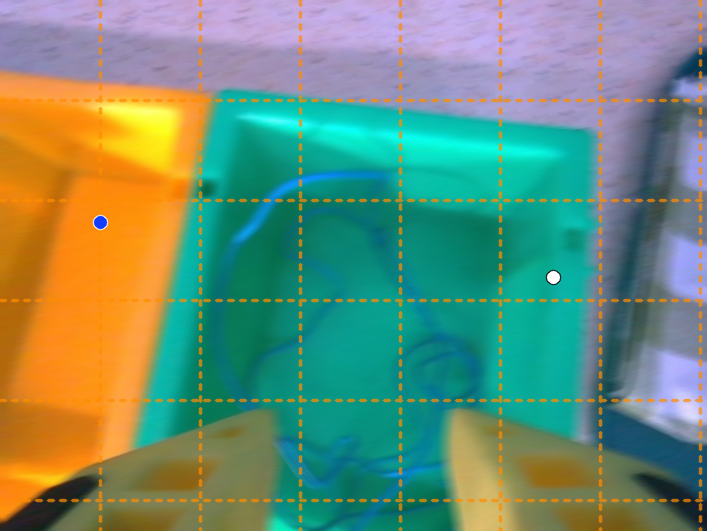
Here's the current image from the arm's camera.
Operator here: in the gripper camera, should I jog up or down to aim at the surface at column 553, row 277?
Up, as the camera sees it.

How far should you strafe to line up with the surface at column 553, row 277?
Around 2.1 in to the right.

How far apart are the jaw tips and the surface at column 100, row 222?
Looks like 7.5 in.

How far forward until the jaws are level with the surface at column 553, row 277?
About 1.6 in along the axis.

